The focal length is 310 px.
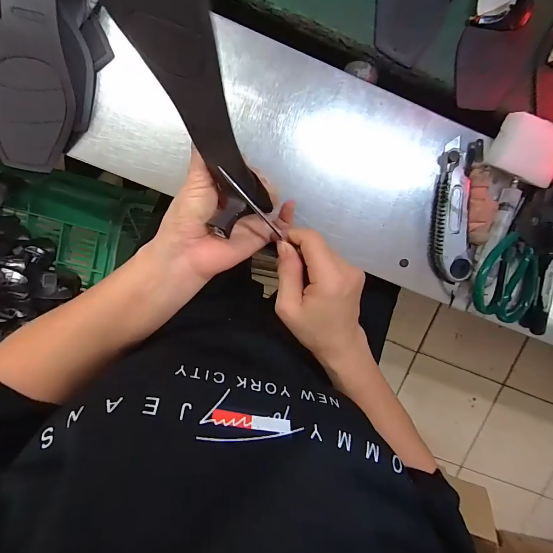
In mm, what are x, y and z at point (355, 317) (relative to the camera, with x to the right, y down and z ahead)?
(73, 37, 291)

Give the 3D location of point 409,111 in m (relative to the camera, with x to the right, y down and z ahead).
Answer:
(0.154, -0.192, 0.355)

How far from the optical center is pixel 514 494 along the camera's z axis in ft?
4.630

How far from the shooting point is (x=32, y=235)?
563mm

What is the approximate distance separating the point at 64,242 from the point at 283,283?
50.6 cm

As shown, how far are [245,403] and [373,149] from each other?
0.992ft

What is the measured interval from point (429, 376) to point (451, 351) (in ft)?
0.525

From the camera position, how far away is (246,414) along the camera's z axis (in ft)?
0.728

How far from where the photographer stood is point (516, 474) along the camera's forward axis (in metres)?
1.378

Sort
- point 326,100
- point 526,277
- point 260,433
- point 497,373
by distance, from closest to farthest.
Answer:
point 260,433
point 326,100
point 526,277
point 497,373

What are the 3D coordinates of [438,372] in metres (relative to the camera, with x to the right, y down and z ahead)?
(0.718, 0.421, 1.400)

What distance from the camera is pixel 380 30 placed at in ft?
1.152

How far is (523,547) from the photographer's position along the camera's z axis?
1.230m

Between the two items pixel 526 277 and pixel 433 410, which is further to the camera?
pixel 433 410

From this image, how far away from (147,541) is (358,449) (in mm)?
144

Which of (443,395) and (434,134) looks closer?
(434,134)

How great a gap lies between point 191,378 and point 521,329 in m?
0.416

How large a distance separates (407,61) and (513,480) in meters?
1.764

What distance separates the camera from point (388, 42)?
1.161 feet

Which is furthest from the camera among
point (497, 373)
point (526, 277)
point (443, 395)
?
point (443, 395)

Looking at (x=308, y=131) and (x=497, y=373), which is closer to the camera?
(x=308, y=131)

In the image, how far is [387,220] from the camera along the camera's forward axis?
373mm

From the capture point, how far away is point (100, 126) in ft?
1.119
